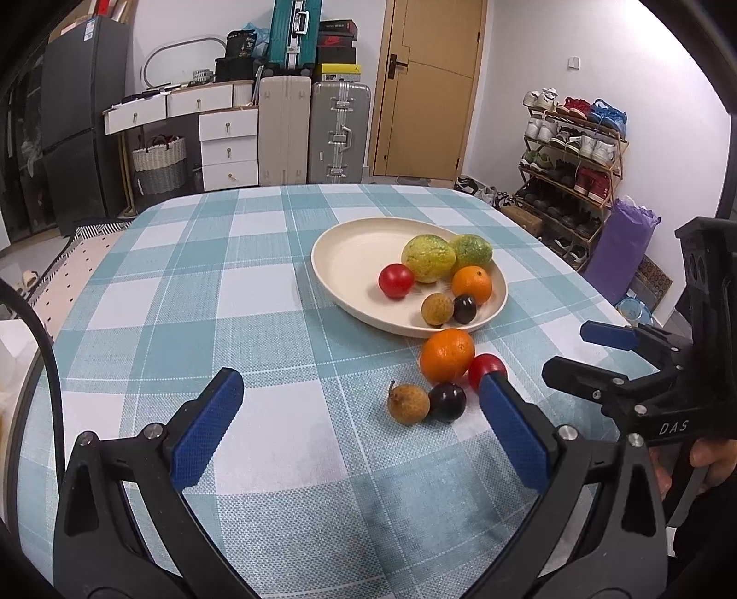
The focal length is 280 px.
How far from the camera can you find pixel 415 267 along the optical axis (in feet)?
1.007

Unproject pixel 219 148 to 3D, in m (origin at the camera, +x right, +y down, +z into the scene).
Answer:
(-0.825, -0.817, 1.356)

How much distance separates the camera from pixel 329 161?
1.717 m

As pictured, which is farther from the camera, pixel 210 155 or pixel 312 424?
pixel 210 155

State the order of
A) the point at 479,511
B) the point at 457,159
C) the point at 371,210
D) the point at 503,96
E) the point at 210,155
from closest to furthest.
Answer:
the point at 479,511 → the point at 371,210 → the point at 210,155 → the point at 503,96 → the point at 457,159

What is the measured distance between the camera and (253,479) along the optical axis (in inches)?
5.69

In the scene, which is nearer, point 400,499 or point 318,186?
point 400,499

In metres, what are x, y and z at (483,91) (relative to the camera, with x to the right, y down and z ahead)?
(1.404, -2.264, 2.442)

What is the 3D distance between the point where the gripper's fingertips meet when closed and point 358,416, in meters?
0.089

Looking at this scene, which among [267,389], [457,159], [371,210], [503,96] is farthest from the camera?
[457,159]

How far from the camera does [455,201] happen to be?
2.067 feet

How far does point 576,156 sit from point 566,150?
0.086 metres

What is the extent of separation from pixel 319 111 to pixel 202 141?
0.726 metres

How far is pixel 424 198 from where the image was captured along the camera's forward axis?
0.611 metres

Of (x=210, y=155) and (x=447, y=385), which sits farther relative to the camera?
(x=210, y=155)

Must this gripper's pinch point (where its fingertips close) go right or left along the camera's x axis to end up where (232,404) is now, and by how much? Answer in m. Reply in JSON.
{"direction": "left", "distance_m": 0.050}

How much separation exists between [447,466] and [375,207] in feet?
1.510

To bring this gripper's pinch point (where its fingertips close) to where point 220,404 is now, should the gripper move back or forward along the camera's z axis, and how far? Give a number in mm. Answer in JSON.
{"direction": "back", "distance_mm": 43}

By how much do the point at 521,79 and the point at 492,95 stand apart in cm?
47.3

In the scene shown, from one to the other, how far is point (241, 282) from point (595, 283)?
1934 millimetres

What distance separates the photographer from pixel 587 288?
39.3 cm

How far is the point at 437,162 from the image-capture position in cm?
294.1

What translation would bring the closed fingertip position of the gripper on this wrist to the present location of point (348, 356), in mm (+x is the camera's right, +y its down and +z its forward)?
(-11, 24, 111)

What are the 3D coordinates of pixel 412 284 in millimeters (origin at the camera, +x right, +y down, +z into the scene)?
(55, -5, 299)

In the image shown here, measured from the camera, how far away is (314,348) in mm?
245

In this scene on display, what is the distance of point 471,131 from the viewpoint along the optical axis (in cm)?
278.3

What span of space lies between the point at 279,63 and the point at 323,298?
1.691 metres
